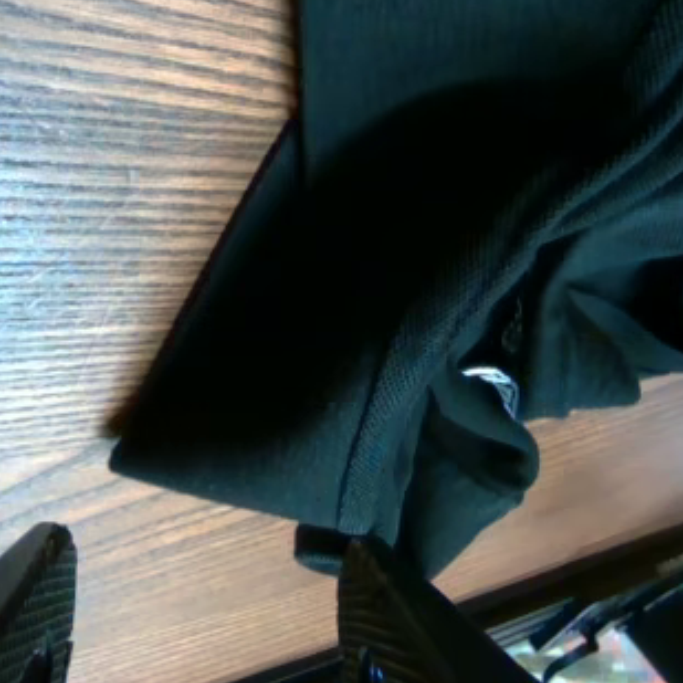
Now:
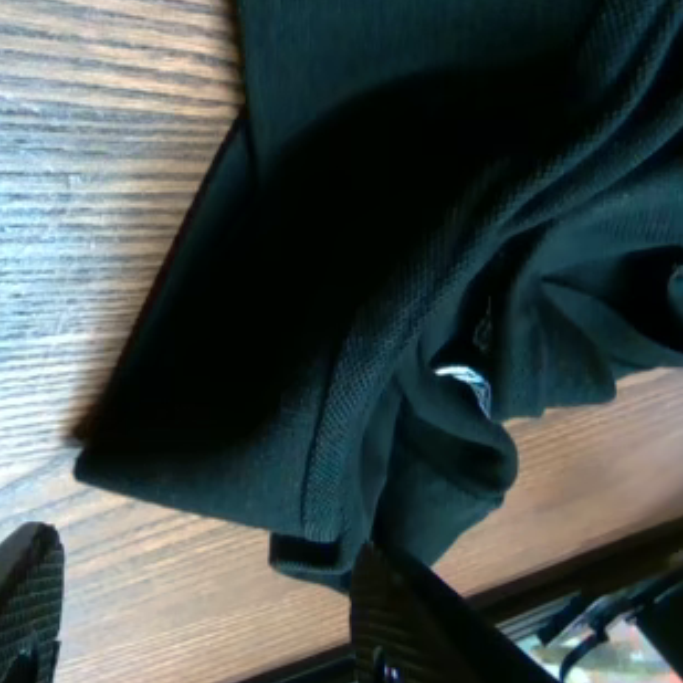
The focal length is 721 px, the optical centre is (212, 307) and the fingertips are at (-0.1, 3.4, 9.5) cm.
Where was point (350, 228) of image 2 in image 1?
[395, 230]
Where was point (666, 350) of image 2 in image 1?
out of view
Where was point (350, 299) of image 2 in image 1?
[399, 297]
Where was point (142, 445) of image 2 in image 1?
[180, 436]
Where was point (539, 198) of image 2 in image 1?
[584, 206]
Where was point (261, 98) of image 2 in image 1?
[315, 102]
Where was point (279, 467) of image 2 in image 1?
[321, 460]
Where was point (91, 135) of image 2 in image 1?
[154, 132]
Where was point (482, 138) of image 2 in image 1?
[526, 146]
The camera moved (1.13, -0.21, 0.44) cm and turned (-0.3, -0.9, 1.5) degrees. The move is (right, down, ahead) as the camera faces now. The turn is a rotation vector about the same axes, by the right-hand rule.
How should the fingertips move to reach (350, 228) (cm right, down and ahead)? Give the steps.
In image 1: (395, 230)
Lens distortion: small
With the camera's turn undone = (395, 230) rotated by (0.3, 0.9, -1.5) degrees = (405, 221)
Parallax in x = 405 − 350 = 55 px
Pixels from centre = 405 − 212 = 193 px
Depth = (focal length × move right − pixels from centre × move ahead) ÷ parallax = (721 × 1.13 − 193 × 0.44) ÷ 55 = (814.73 − 84.92) ÷ 55 = 729.81 ÷ 55 = 13.3 cm
Right of the camera = (x − centre x) × depth ÷ focal length = (350 − 212) × 13.3 ÷ 721 = 2.5 cm
Down from the camera = (y − centre y) × depth ÷ focal length = (228 − 307) × 13.3 ÷ 721 = -1.5 cm
Offset = (right, down, depth) − fingertips = (2.5, -1.5, 13.3) − (-0.1, 3.4, 9.5) = (2.6, -4.9, 3.8) cm
Between the fingers? no
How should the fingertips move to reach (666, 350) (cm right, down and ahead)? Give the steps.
In image 1: out of view, so can't triangulate
Estimated depth ≈ 20.6 cm
Right of the camera = (x − centre x) × depth ÷ focal length = (666 − 212) × 20.6 ÷ 721 = 13.0 cm
Down from the camera = (y − centre y) × depth ÷ focal length = (350 − 307) × 20.6 ÷ 721 = 1.2 cm
Offset = (right, down, depth) − fingertips = (13.0, 1.2, 20.6) − (-0.1, 3.4, 9.5) = (13.1, -2.2, 11.1) cm
Between the fingers? no
